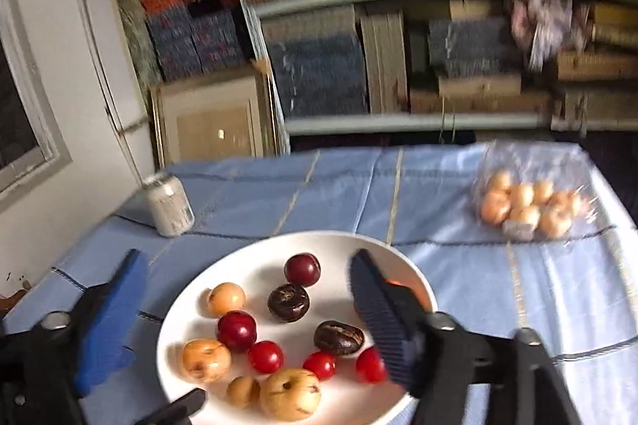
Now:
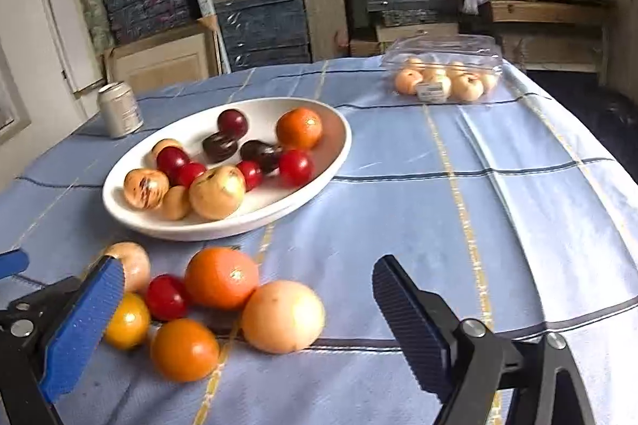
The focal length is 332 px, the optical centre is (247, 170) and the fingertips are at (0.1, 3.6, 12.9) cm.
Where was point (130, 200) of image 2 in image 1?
[189, 379]
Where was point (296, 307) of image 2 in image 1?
out of view
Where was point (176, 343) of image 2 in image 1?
out of view
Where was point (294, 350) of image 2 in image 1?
out of view
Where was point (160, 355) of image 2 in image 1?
out of view
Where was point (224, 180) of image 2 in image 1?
[301, 399]
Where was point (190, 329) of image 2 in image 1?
out of view
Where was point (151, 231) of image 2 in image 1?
out of view
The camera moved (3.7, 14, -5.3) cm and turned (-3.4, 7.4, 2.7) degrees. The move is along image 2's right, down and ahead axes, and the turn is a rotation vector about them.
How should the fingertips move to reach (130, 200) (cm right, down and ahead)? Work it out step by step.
Match in image 1: (189, 379)
Lens distortion: too large to triangulate
Estimated depth ≈ 30.0 cm
Right of the camera ≈ -11.1 cm
Down from the camera ≈ 2.9 cm
From the fingertips = (right, down, depth) - fingertips = (-11.1, 2.9, 30.0) - (0.1, 3.6, 12.9) = (-11.2, -0.7, 17.1) cm
Is that point where the fingertips would close? no
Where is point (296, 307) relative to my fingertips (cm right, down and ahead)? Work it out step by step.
Match in image 1: out of view, so can't triangulate
Estimated depth ≈ 16.7 cm
Right of the camera ≈ 2.6 cm
Down from the camera ≈ 7.4 cm
From the fingertips = (right, down, depth) - fingertips = (2.6, 7.4, 16.7) - (0.1, 3.6, 12.9) = (2.5, 3.8, 3.8) cm
Is that point where the fingertips would close? no
